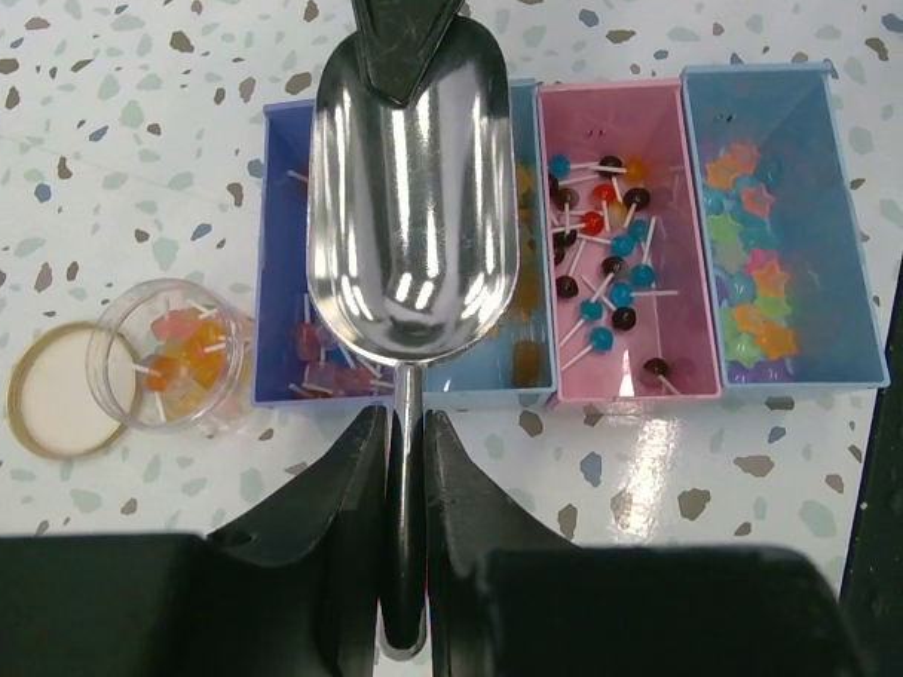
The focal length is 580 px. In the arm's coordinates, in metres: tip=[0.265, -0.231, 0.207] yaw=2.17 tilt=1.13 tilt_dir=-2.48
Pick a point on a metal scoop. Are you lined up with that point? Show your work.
Metal scoop: at (413, 254)
Going straight down, the gripper lands at: (405, 421)
Error right in the image ≈ 0.004 m
Error up in the image ≈ 0.041 m
Image right, in the arm's axes = (cos(yaw), sin(yaw)) = (cos(2.17), sin(2.17)) = (-0.564, 0.826)
Image up, in the arm's axes = (-sin(yaw), cos(yaw)) = (-0.826, -0.564)
Move = error right * image right + error up * image up = 0.004 * (-0.564, 0.826) + 0.041 * (-0.826, -0.564) = (-0.036, -0.020) m
New position = tip + move = (0.265, -0.231) + (-0.036, -0.020) = (0.229, -0.251) m
Length of the move = sqrt((-0.036)^2 + (-0.020)^2) = 0.041 m
Lined up (within 0.02 m)? 0.041 >= 0.02, so no
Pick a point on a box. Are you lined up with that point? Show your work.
Box: at (795, 321)
Going straight down, the gripper lands at: (405, 421)
Error right in the image ≈ 0.189 m
Error up in the image ≈ 0.075 m
Image right, in the arm's axes = (cos(yaw), sin(yaw)) = (cos(2.17), sin(2.17)) = (-0.564, 0.826)
Image up, in the arm's axes = (-sin(yaw), cos(yaw)) = (-0.826, -0.564)
Move = error right * image right + error up * image up = 0.189 * (-0.564, 0.826) + 0.075 * (-0.826, -0.564) = (-0.169, 0.114) m
New position = tip + move = (0.265, -0.231) + (-0.169, 0.114) = (0.096, -0.117) m
Length of the move = sqrt((-0.169)^2 + 0.114^2) = 0.204 m
Lined up (within 0.02 m)? 0.204 >= 0.02, so no
